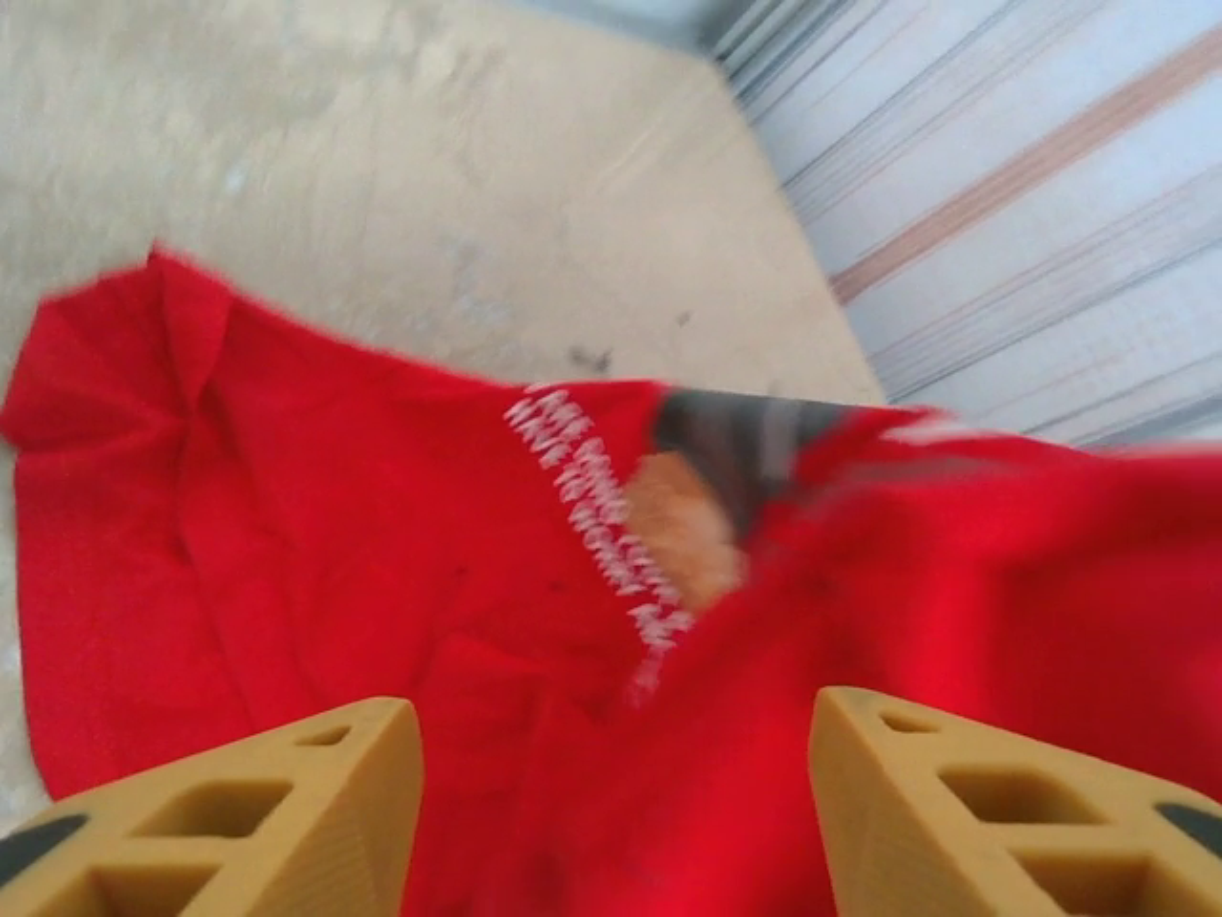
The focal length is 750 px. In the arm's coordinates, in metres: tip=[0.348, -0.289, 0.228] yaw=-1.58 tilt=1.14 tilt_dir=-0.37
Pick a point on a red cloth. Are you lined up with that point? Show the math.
Red cloth: at (281, 524)
Spot straight below the gripper: (211, 832)
Offset right in the picture ≈ -0.003 m
Offset up in the picture ≈ 0.106 m
Picture right, in the arm's axes = (cos(yaw), sin(yaw)) = (cos(-1.58), sin(-1.58)) = (-0.009, -1.000)
Picture up, in the arm's axes = (-sin(yaw), cos(yaw)) = (1.000, -0.009)
Move = offset right · picture right + offset up · picture up = -0.003 · (-0.009, -1.000) + 0.106 · (1.000, -0.009) = (0.106, 0.002) m
Goal = tip + move = (0.348, -0.289) + (0.106, 0.002) = (0.454, -0.287) m
Length of the move = √(0.106² + 0.002²) = 0.106 m
Lined up (within 0.02 m)? 0.106 ≥ 0.02, so no
